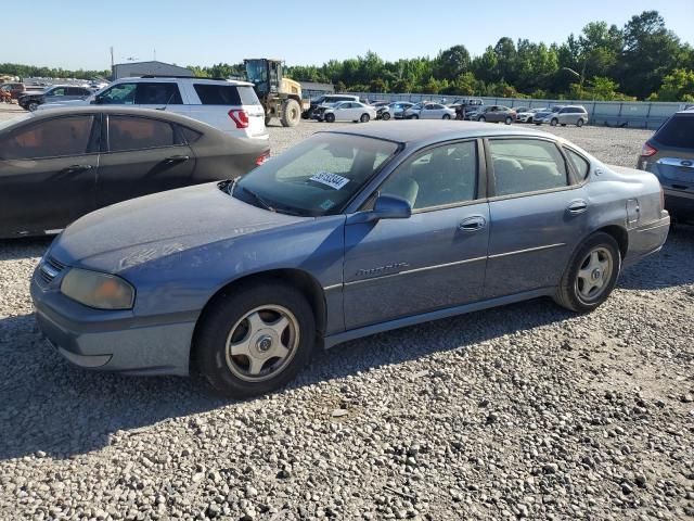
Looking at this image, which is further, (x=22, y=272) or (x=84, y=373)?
(x=22, y=272)

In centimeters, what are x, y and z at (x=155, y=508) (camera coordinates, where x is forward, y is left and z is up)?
(236, 82, -106)

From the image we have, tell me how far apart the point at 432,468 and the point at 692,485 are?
1.26m

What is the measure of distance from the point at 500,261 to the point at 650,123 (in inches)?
1922

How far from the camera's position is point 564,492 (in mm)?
2580

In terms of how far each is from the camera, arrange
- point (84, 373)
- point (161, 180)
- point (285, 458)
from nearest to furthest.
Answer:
point (285, 458), point (84, 373), point (161, 180)

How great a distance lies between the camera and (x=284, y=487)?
252 cm

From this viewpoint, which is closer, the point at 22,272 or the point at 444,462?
the point at 444,462

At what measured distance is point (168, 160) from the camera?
612 centimetres

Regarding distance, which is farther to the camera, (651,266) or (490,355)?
(651,266)

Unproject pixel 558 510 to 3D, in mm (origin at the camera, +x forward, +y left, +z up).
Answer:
(2461, -942, -1111)

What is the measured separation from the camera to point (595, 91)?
236 feet

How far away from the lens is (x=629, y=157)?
16.7 metres

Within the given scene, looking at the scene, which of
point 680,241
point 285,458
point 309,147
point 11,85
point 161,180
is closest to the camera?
point 285,458

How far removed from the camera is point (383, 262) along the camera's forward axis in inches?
136

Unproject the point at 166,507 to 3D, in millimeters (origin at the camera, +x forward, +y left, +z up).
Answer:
(2373, 774, -1057)

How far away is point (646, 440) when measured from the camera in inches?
118

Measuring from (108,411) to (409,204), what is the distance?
208 centimetres

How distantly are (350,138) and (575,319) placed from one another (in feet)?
7.70

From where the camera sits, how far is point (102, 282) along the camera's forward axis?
9.46 ft

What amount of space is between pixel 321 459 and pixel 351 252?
1206mm

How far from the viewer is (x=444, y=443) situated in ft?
9.49

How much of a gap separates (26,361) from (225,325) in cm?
146
